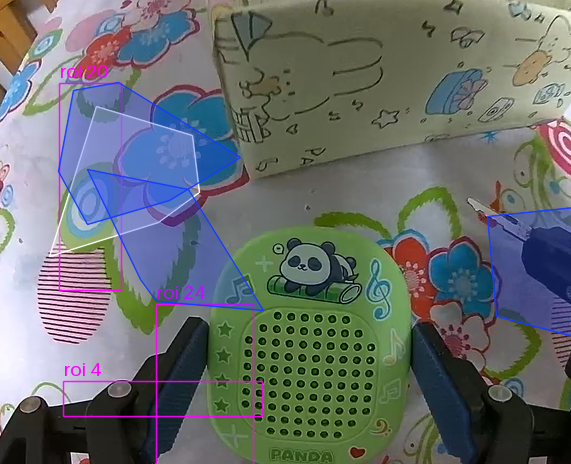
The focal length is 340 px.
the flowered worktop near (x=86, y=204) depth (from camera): 173 millimeters
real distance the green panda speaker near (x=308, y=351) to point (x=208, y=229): 82 millimeters
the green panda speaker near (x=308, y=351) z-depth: 108 millimeters
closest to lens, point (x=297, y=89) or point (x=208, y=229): point (x=297, y=89)
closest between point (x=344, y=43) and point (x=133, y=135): point (x=344, y=43)
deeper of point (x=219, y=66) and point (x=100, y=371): point (x=100, y=371)
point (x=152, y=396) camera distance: 72 millimeters
